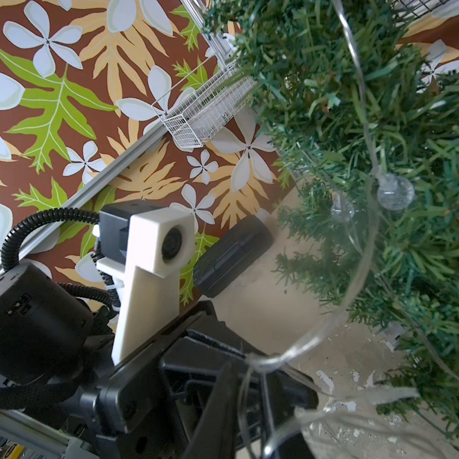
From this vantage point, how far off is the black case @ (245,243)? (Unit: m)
That's 0.688 m.
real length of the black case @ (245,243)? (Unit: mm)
My estimate is 238 mm.
